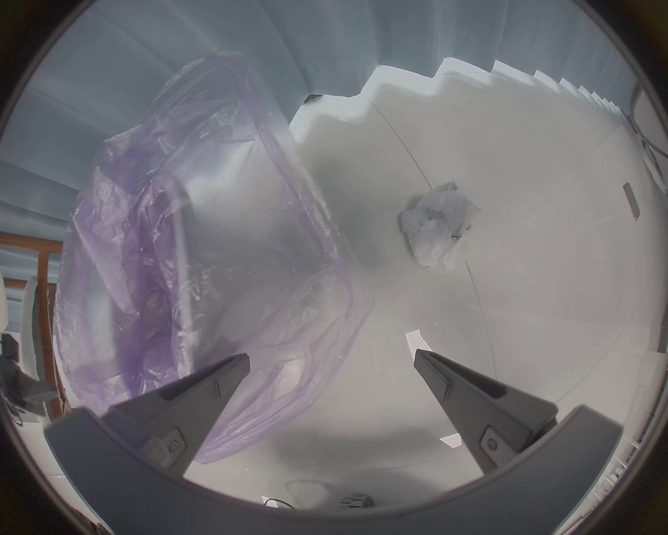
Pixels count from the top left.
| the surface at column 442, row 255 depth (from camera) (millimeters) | 216 |
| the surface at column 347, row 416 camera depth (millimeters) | 258 |
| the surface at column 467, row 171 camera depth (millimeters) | 251 |
